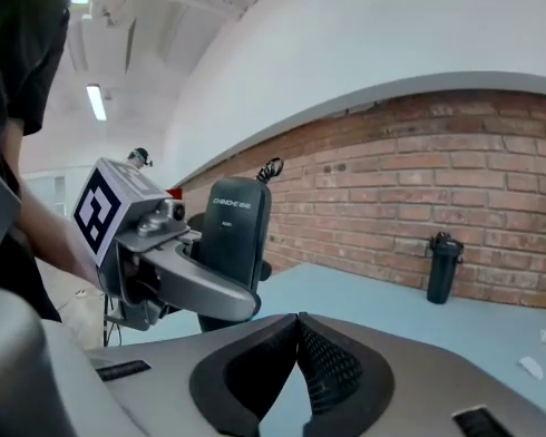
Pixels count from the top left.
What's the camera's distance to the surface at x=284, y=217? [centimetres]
88.7 cm
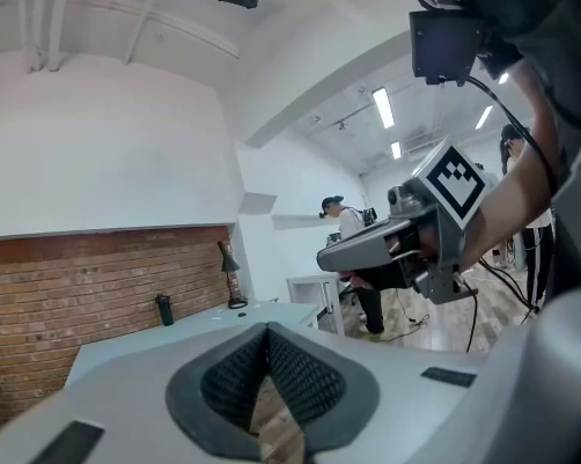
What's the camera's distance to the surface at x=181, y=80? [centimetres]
122.2 cm
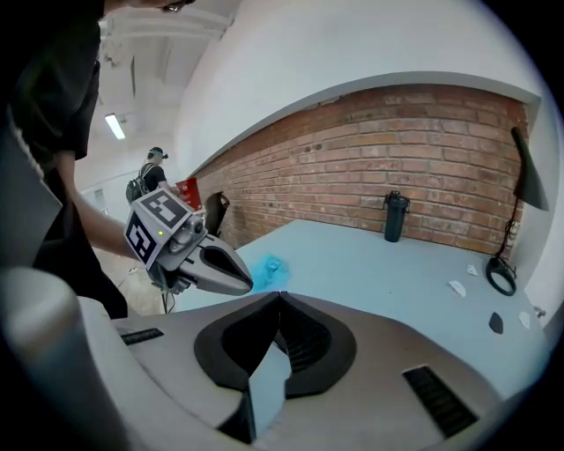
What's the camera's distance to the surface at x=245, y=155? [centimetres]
105.4 cm
